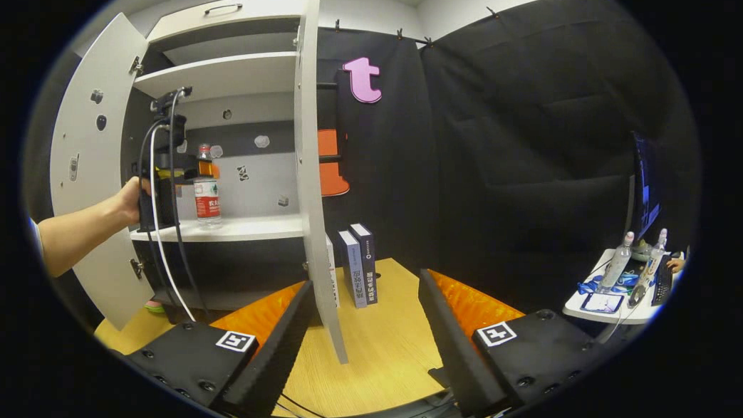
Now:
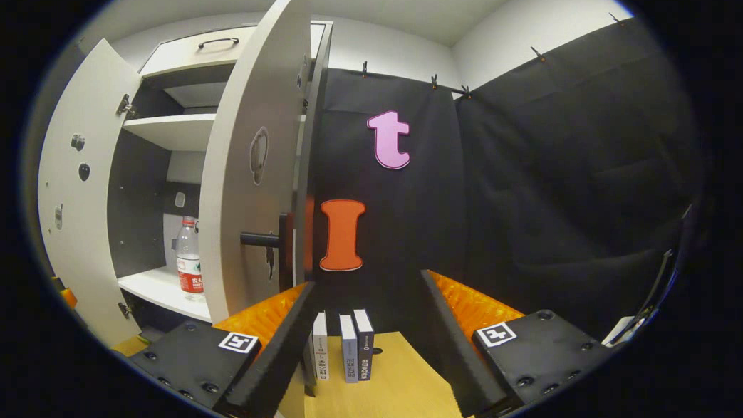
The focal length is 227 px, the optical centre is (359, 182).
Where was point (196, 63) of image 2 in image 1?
[202, 25]
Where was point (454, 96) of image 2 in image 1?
[418, 45]
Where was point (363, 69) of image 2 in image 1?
[336, 26]
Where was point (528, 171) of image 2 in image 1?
[486, 103]
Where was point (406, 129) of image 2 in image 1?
[376, 71]
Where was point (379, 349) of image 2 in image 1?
[379, 274]
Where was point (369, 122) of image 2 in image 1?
[344, 66]
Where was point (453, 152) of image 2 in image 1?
[419, 90]
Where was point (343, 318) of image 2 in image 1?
[343, 233]
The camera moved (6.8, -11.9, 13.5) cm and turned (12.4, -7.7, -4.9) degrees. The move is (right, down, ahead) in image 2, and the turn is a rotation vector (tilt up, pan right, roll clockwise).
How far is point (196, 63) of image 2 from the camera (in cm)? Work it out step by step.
Same point in image 1: (202, 25)
Lens distortion: too large to triangulate
Estimated depth ≈ 35.7 cm
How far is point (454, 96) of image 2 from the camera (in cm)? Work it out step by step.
Same point in image 1: (418, 45)
Lens distortion: too large to triangulate
Estimated depth ≈ 115.3 cm
